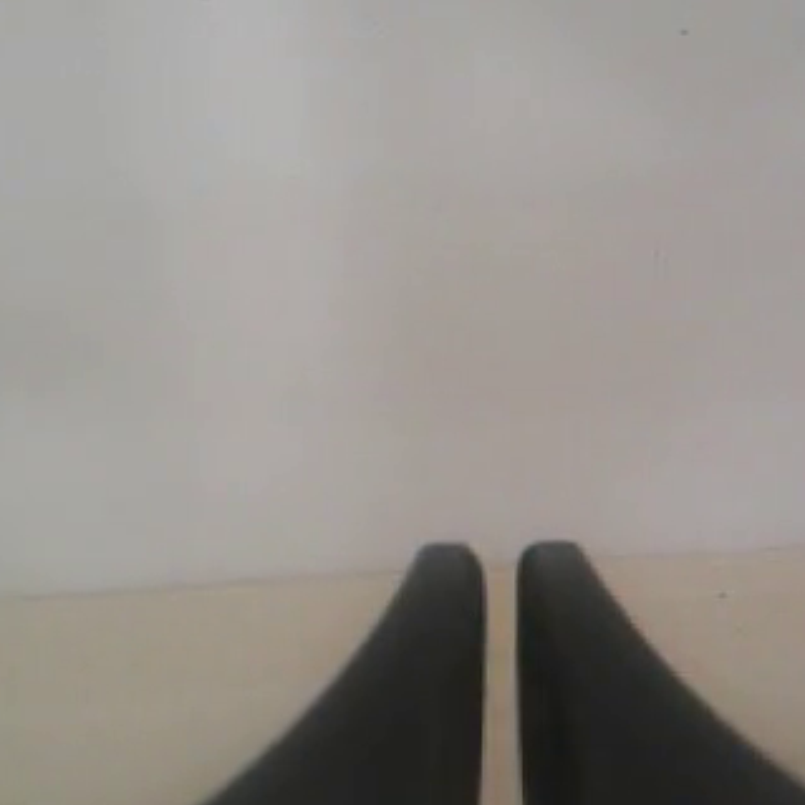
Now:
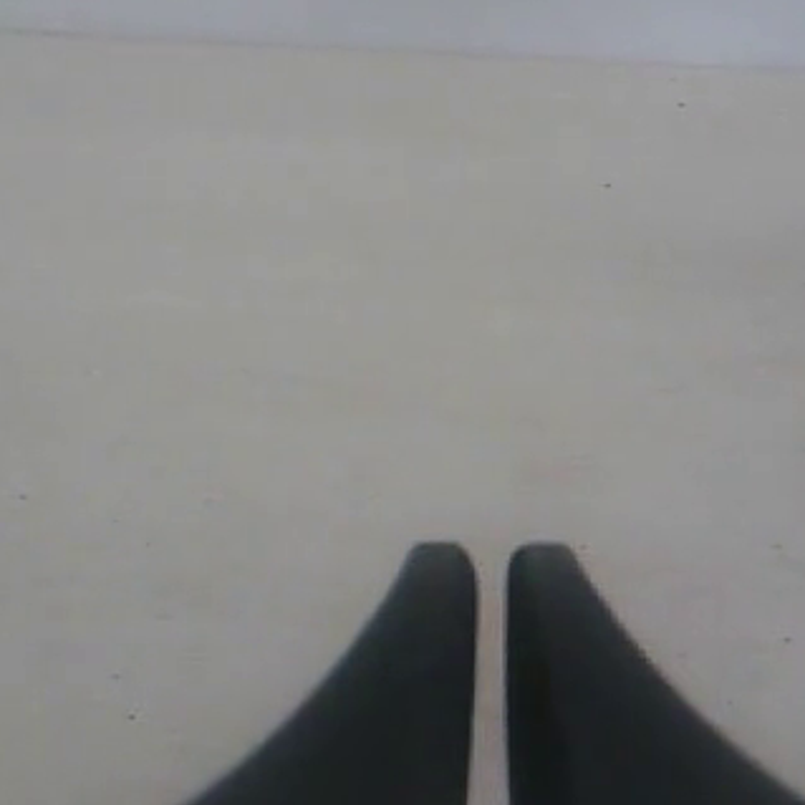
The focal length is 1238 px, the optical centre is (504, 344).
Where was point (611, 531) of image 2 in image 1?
out of view
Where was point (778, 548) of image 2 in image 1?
out of view
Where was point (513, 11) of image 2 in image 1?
[549, 521]
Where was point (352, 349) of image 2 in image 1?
out of view
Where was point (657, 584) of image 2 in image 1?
out of view
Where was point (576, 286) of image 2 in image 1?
hidden
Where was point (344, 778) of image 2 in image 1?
on the gripper
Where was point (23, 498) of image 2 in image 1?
out of view
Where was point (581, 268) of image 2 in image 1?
hidden
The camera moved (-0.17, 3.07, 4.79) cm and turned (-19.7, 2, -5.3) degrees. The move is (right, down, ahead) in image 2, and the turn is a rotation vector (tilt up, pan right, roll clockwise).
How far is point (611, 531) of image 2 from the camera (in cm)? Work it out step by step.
Match in image 1: out of view, so can't triangulate
Estimated depth ≈ 36.2 cm
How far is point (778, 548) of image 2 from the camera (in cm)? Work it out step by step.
Match in image 1: out of view, so can't triangulate
Estimated depth ≈ 35.9 cm
